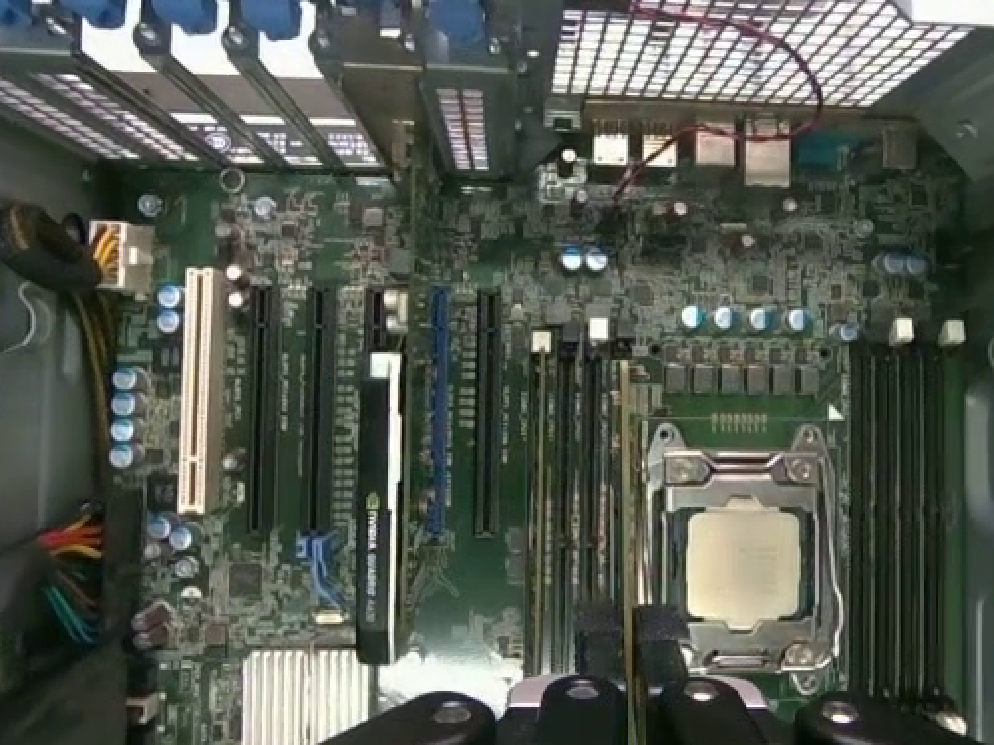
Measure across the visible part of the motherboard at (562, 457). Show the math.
Real size ≈ 30.3 cm
Edge pixels: (134, 488), (943, 430)
Apparent size = √((943 − 134)² + (488 − 430)²) = 811 px
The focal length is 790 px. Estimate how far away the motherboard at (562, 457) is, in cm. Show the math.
Distance = focal length × real size ÷ apparent size = 790 × 30.3 ÷ 811 = 29.5 cm
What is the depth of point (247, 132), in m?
0.248
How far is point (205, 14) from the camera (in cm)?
17.5
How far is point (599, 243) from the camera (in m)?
0.301
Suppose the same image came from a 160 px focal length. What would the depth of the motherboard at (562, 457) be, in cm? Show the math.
Distance = focal length × real size ÷ apparent size = 160 × 30.3 ÷ 811 = 6.0 cm
